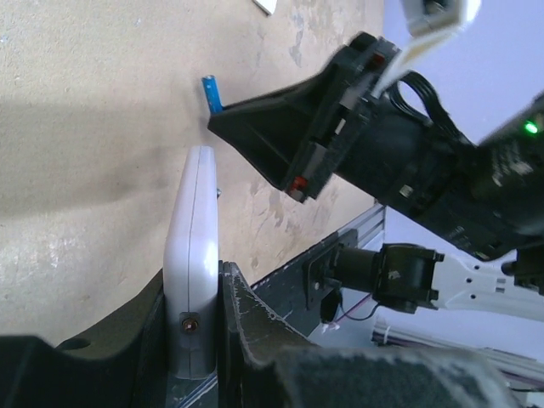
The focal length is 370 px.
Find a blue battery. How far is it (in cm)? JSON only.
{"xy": [208, 80], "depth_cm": 28.4}
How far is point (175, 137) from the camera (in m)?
0.281
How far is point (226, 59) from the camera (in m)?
0.320
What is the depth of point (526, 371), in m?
0.681
